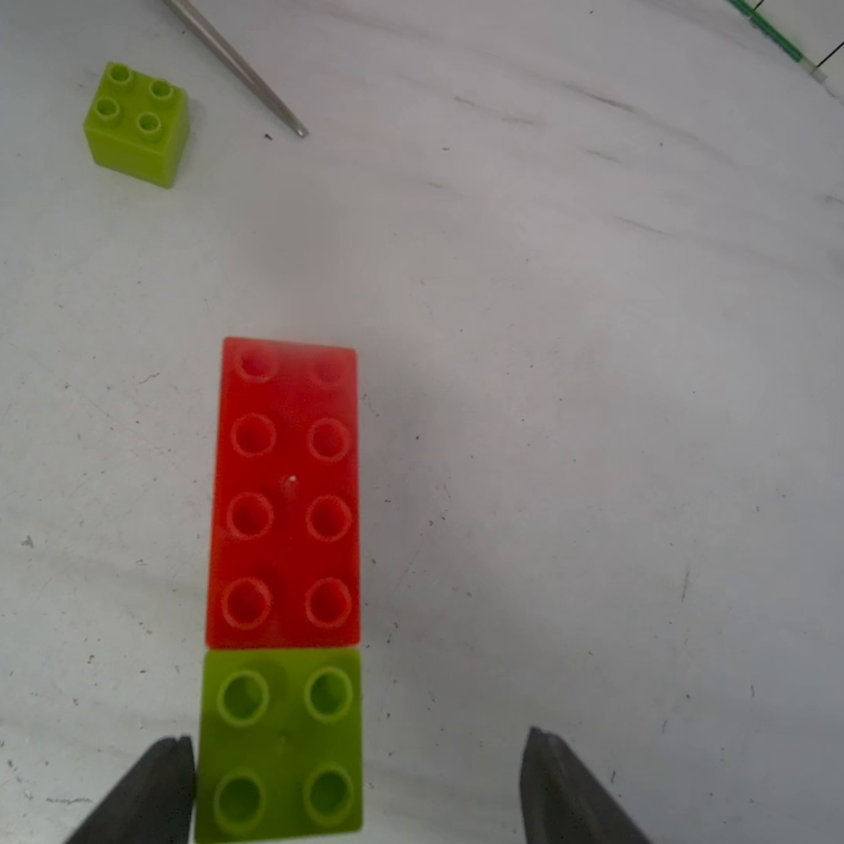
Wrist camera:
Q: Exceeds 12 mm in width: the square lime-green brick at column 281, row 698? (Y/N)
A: Y.
